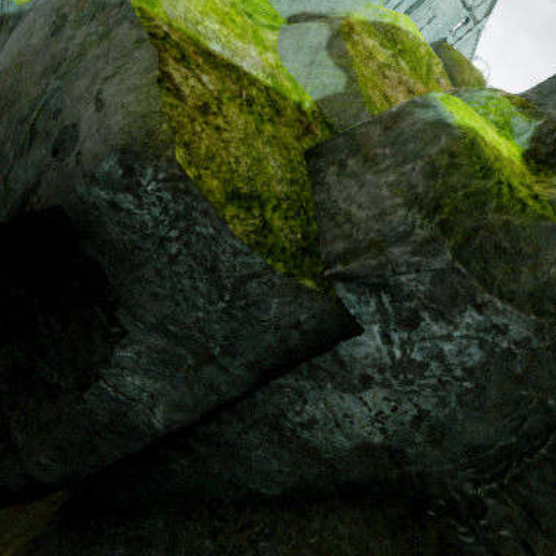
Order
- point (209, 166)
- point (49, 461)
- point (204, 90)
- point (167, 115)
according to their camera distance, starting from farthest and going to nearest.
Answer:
point (49, 461)
point (204, 90)
point (209, 166)
point (167, 115)

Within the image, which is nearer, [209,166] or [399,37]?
[209,166]

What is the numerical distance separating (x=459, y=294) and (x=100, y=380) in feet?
5.15

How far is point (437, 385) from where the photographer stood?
197cm

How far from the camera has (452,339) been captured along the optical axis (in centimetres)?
184

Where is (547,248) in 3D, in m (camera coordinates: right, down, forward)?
(1.01, -0.11, 1.67)

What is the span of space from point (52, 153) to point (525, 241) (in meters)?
1.75

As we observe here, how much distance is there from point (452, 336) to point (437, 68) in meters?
4.52

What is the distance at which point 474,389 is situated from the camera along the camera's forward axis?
1.93 metres

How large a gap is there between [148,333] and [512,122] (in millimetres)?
2153

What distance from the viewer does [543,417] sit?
190 centimetres

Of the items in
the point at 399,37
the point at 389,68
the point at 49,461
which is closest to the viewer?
the point at 49,461

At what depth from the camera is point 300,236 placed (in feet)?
6.15

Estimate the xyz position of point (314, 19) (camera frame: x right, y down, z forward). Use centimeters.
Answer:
(42, -292, 504)

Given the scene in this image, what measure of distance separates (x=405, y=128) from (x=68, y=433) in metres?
2.18

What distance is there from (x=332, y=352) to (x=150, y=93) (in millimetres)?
1243

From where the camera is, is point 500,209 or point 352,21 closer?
point 500,209

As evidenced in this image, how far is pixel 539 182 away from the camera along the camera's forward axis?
2.01 meters

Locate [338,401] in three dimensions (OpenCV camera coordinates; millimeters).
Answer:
(281, 551, 2168)

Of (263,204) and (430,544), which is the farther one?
(430,544)

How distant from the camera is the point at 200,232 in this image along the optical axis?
1.67 meters

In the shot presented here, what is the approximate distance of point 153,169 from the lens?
1.54 metres

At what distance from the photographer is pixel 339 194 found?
2.02 metres
